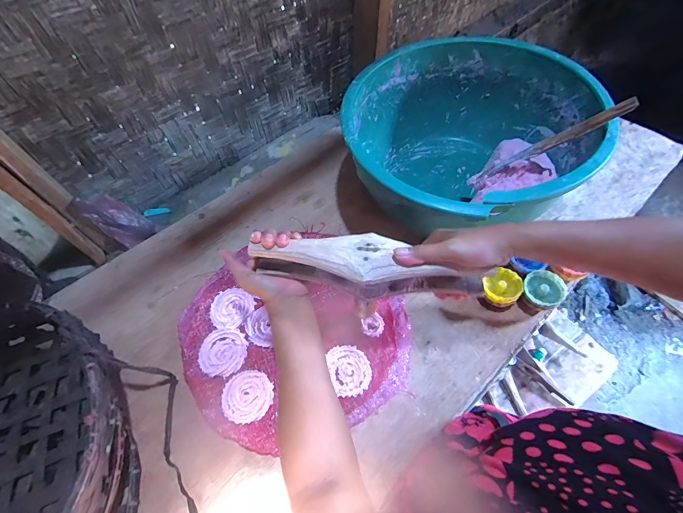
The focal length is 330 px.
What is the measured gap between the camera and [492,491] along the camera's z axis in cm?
26.0

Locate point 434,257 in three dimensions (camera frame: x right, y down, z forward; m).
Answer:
(0.105, 0.002, 0.372)

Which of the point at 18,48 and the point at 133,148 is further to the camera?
the point at 133,148

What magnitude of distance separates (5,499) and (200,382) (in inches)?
9.82

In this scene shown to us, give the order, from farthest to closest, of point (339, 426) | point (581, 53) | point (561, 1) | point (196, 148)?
1. point (581, 53)
2. point (561, 1)
3. point (196, 148)
4. point (339, 426)

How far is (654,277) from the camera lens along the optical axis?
0.322m

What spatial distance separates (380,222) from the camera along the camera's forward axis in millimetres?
683

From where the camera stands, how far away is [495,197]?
463 millimetres

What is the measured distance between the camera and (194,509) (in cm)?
44.1

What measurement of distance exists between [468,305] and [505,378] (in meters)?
0.625

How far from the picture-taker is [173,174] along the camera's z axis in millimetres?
817

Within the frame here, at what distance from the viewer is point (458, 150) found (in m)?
0.770

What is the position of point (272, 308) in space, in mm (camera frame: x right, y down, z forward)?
(-90, 68, 430)

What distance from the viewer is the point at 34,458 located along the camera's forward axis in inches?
17.23

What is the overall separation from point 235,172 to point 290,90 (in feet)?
0.880

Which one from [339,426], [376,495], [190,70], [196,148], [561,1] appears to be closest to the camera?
[339,426]

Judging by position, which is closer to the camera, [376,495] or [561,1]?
[376,495]

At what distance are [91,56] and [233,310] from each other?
1.675ft

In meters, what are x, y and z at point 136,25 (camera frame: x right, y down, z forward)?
(-0.367, -0.413, 0.591)

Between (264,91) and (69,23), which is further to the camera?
(264,91)

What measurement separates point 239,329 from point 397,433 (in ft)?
0.978

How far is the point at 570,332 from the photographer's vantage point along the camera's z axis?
43.05 inches

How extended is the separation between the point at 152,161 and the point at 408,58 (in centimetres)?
61.0
